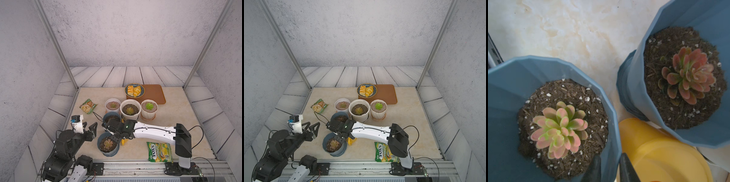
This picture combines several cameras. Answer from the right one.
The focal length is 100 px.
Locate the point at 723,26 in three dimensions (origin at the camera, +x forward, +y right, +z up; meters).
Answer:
(0.118, 0.131, 0.068)

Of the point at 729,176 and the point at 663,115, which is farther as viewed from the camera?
the point at 729,176

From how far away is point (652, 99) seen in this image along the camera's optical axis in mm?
124

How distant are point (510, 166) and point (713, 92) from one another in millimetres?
254

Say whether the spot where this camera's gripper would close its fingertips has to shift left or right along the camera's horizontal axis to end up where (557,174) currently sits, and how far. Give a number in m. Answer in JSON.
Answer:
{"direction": "left", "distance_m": 0.070}

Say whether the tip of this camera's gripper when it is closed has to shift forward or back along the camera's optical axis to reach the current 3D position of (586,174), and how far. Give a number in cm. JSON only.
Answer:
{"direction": "back", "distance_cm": 2.7}

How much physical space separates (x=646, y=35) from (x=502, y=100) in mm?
172

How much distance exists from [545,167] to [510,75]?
0.114m

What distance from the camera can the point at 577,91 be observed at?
5.56 inches

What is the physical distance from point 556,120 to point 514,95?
0.061 meters

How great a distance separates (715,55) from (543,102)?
0.765ft

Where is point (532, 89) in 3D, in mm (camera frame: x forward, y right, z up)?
(138, -102, 1)

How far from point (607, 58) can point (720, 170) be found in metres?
0.342

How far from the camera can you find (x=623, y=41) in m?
0.223

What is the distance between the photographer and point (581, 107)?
0.138m

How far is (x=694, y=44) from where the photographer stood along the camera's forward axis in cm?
13.4

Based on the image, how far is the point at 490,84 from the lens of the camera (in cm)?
10.2

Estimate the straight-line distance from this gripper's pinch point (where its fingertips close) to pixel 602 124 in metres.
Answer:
0.049

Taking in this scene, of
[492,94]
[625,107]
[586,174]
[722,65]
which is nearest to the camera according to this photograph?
[586,174]

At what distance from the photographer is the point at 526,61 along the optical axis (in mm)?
98

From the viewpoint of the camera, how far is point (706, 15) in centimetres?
11.9

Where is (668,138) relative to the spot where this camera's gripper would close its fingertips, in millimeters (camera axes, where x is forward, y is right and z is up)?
(10, 60, 10)

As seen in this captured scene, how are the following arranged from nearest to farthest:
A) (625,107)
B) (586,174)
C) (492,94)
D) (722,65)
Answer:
(586,174)
(492,94)
(722,65)
(625,107)

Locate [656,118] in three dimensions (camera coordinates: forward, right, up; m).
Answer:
(0.097, 0.047, -0.025)

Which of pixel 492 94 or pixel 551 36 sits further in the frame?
pixel 551 36

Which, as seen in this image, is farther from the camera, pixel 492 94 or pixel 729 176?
pixel 729 176

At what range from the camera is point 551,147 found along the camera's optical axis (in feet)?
0.377
